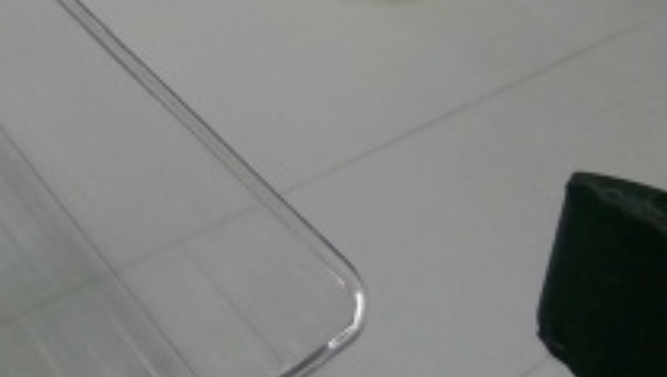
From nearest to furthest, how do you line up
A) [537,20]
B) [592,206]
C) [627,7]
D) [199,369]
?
[592,206]
[199,369]
[537,20]
[627,7]

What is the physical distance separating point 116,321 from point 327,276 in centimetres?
6.6

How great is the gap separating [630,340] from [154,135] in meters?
0.185

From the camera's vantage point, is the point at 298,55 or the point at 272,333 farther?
the point at 298,55

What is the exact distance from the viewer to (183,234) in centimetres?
21.0

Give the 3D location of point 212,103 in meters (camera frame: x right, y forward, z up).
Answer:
(-0.046, 0.260, 0.032)

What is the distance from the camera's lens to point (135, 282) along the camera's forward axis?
0.630ft

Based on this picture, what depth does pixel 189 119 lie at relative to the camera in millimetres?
242

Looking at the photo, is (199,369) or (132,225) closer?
(199,369)

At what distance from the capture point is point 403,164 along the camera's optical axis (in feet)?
0.861

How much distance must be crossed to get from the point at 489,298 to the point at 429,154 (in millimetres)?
66

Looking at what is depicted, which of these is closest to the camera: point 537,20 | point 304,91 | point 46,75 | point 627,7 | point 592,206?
point 592,206

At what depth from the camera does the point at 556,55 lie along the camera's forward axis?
0.345 m

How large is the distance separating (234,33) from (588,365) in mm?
235

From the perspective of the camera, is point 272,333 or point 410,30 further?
point 410,30

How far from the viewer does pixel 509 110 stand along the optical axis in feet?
1.001

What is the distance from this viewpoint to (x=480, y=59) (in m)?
0.328

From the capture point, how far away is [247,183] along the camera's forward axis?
226 millimetres

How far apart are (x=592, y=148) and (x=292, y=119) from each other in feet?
0.396

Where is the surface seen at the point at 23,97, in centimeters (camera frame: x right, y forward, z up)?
(-11.0, 23.7, 3.3)

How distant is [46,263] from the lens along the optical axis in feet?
0.615

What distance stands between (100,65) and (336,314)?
0.135m

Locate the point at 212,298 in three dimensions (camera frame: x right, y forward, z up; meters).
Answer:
(-0.035, 0.195, -0.032)
